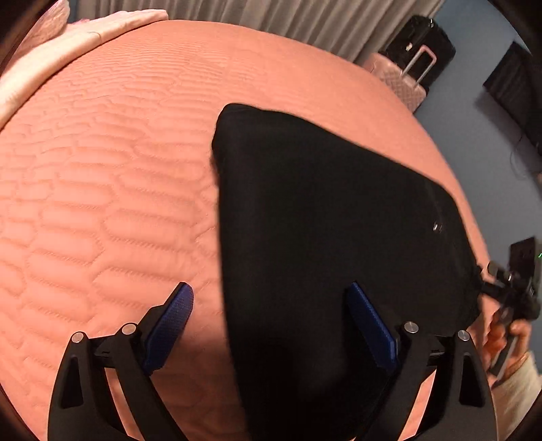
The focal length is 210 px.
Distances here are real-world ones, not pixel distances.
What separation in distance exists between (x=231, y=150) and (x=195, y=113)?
6.7 cm

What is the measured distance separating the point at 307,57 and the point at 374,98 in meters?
0.220

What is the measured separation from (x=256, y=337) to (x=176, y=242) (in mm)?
70

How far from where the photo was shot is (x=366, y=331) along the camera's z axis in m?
0.088

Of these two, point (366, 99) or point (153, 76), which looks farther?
point (366, 99)

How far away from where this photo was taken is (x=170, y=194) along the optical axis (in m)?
0.123

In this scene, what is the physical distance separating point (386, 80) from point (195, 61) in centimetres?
115.6

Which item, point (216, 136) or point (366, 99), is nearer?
point (216, 136)

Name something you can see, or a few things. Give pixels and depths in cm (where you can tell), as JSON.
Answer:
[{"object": "orange quilted bedspread", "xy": [101, 190], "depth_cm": 10.4}, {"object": "grey curtains", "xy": [271, 17]}, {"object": "black suitcase", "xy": [426, 43]}, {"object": "black pants", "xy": [331, 230]}, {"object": "pink suitcase", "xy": [403, 81], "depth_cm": 82.3}]

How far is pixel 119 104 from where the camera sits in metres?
0.139

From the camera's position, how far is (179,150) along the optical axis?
0.465 feet

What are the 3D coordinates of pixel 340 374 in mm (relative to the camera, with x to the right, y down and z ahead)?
(40, 86, 95)

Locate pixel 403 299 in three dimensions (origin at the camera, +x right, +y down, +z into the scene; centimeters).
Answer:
(10.7, 5.8, 13.8)

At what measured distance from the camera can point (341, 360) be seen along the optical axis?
0.328ft

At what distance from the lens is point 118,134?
4.96 inches

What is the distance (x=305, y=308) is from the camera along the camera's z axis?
0.111 meters

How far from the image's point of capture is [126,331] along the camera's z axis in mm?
61

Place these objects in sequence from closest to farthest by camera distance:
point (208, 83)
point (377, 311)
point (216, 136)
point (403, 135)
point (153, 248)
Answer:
point (377, 311) < point (153, 248) < point (216, 136) < point (208, 83) < point (403, 135)
